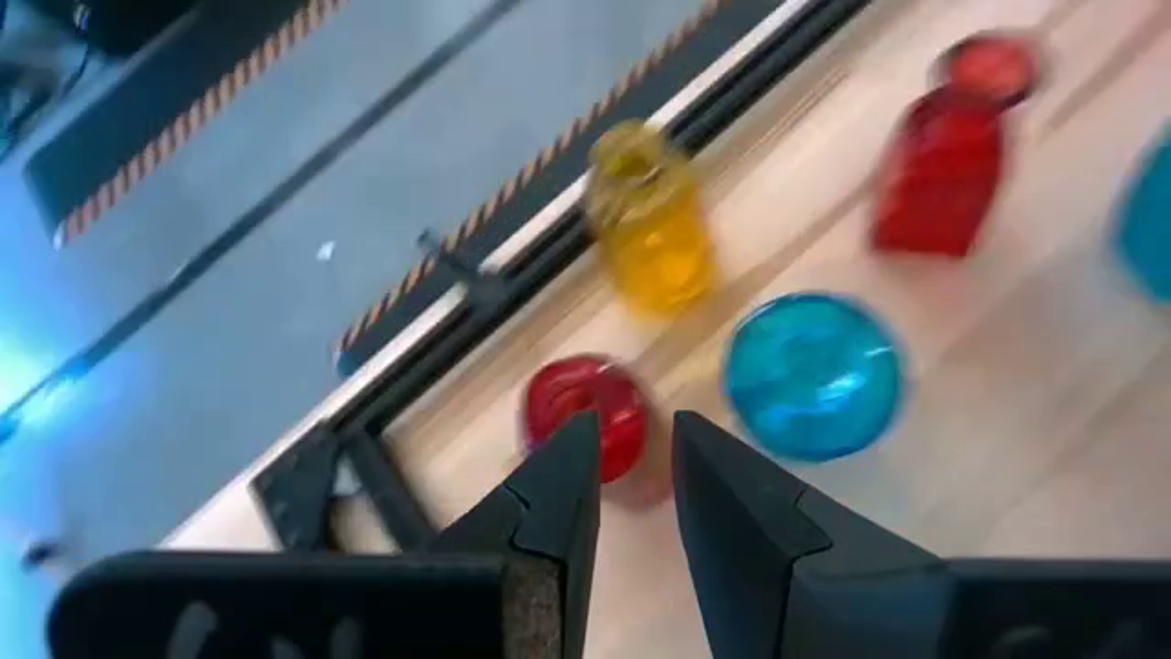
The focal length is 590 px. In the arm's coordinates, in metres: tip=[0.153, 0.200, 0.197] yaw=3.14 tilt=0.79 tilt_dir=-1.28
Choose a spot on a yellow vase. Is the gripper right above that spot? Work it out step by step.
Yellow vase: at (644, 204)
Where the gripper would land: (730, 528)
Error right in the picture ≈ -0.018 m
Error up in the picture ≈ 0.133 m
Picture right, in the arm's axes = (cos(yaw), sin(yaw)) = (cos(3.14), sin(3.14)) = (-1.000, 0.002)
Picture up, in the arm's axes = (-sin(yaw), cos(yaw)) = (-0.002, -1.000)
Move = error right × picture right + error up × picture up = -0.018 × (-1.000, 0.002) + 0.133 × (-0.002, -1.000) = (0.018, -0.133) m
Goal = tip + move = (0.153, 0.200) + (0.018, -0.133) = (0.171, 0.067) m
Distance to move = √(0.018² + (-0.133)²) = 0.134 m
Lined up (within 0.02 m)? 0.134 ≥ 0.02, so no
